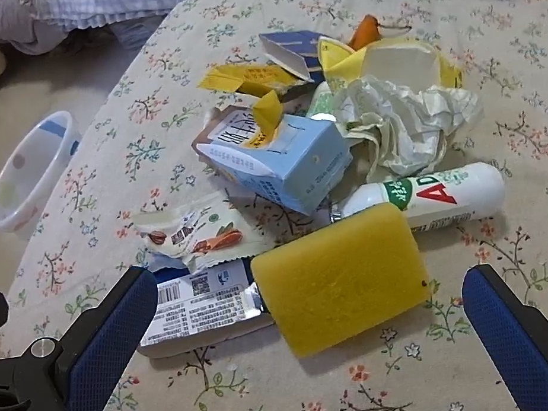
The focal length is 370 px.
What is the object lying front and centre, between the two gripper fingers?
a yellow sponge-like block
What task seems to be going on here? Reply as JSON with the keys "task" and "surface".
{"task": "picking up items from a cluttered pile", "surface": "floral-patterned cloth"}
Quick one: is the yellow sponge at (340, 281) under 200 mm wide? Return a boolean.
true
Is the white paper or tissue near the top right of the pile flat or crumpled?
It is crumpled.
